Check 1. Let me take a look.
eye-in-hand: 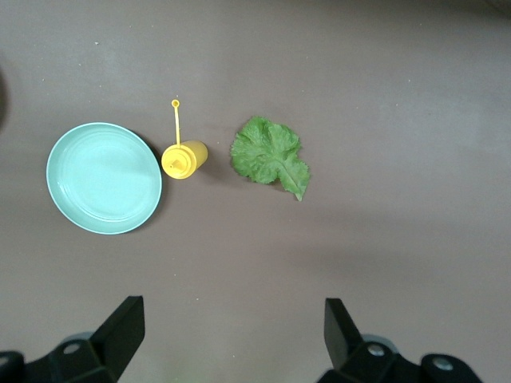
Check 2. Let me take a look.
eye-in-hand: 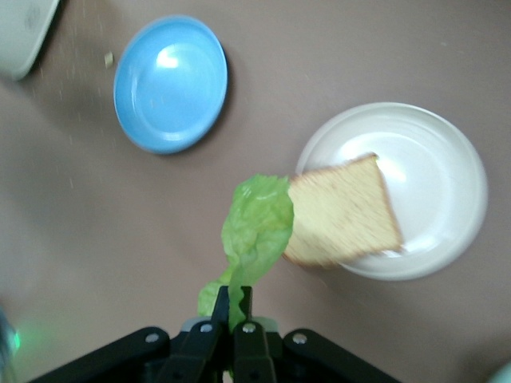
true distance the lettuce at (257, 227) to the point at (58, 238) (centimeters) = 54.0
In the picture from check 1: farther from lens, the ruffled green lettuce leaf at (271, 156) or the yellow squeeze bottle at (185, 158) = ruffled green lettuce leaf
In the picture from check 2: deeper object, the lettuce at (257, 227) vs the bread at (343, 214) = bread
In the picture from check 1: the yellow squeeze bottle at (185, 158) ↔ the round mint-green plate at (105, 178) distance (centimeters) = 23.7
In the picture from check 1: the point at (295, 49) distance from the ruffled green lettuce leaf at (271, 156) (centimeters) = 18.5
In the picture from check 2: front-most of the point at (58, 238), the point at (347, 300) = point at (347, 300)
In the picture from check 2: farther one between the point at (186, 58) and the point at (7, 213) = point at (7, 213)
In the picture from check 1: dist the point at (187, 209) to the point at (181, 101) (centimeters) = 19.4
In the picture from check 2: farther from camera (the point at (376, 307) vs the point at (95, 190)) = point at (95, 190)
